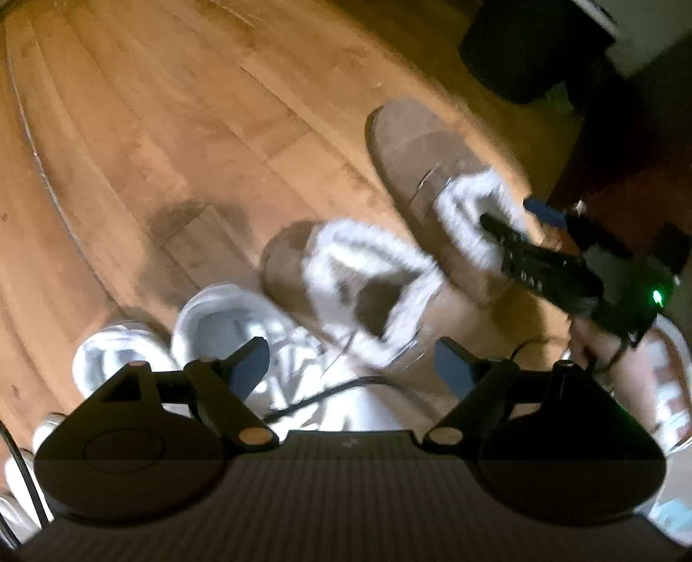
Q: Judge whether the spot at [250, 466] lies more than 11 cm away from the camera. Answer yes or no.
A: no
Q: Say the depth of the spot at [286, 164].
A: ~31.8 cm
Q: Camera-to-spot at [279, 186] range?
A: ~31.2 cm
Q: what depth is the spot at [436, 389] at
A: ~31.5 cm
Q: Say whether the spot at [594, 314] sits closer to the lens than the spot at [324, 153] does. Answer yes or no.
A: yes
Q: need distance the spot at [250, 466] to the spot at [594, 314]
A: ~24.5 cm
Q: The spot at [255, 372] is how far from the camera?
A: ~12.1 cm
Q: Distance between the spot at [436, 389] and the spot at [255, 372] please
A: ~24.6 cm
